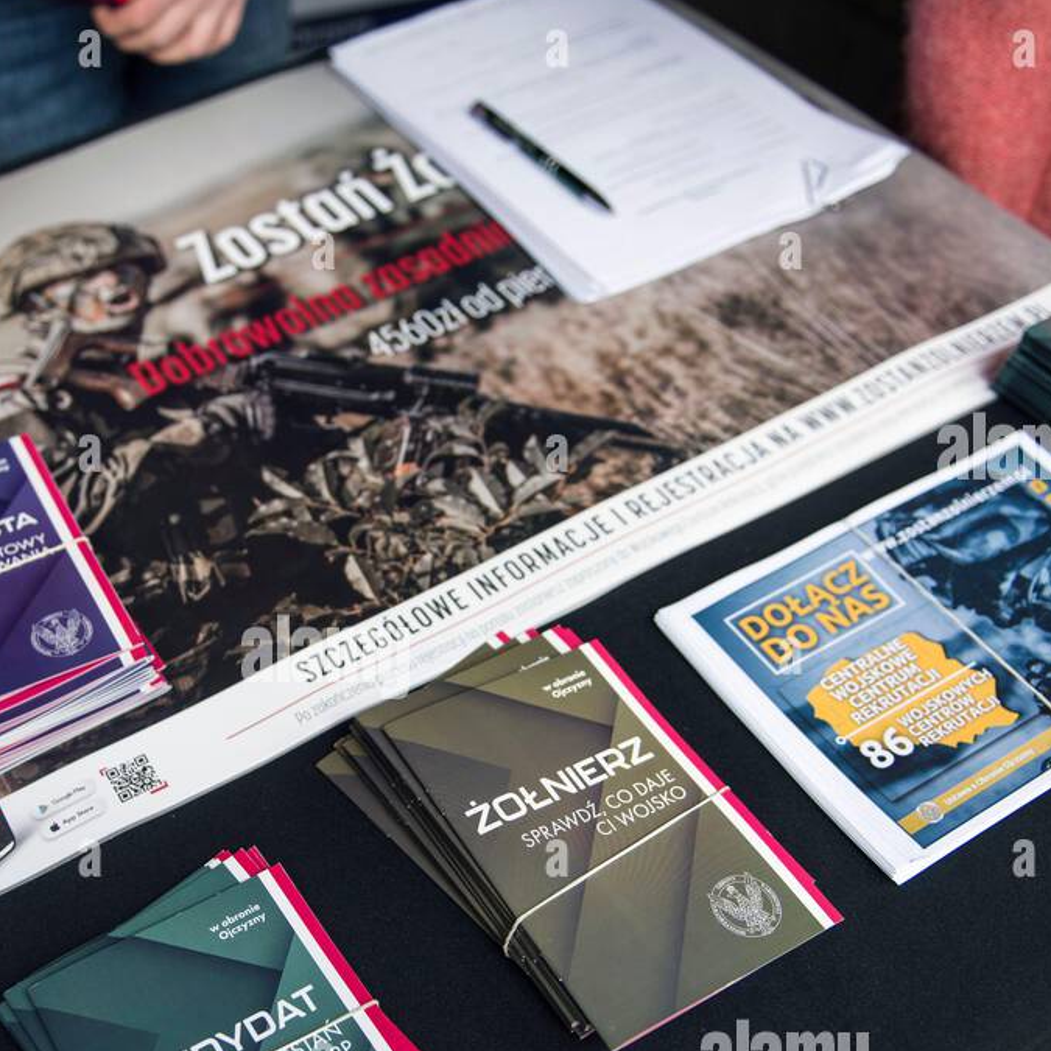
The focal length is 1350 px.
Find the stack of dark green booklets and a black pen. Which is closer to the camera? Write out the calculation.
Stack of dark green booklets: pixel (579, 833), depth ≈ 55.8 cm
Black pen: pixel (539, 154), depth ≈ 78.7 cm
Compare the depths: 55.8 < 78.7
Closer to the camera: stack of dark green booklets
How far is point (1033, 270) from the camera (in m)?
0.732
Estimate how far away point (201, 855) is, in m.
0.586
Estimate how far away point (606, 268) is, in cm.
73.9
